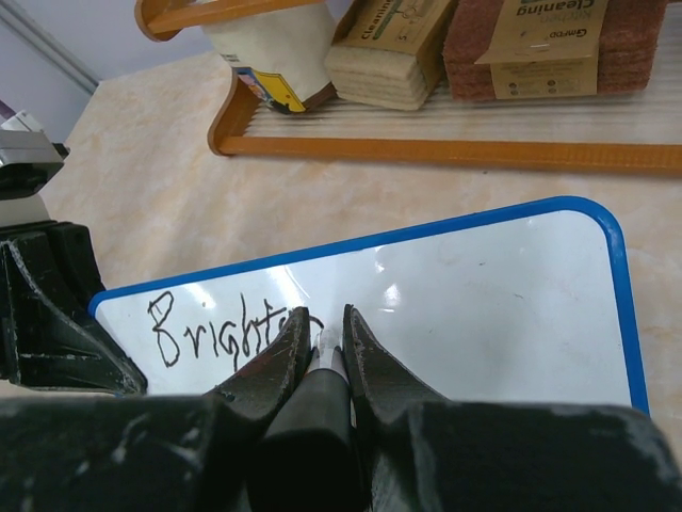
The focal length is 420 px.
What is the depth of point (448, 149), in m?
0.36
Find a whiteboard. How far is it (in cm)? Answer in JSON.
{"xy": [503, 304], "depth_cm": 18.0}
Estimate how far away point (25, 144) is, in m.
0.24
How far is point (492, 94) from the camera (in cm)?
35.5
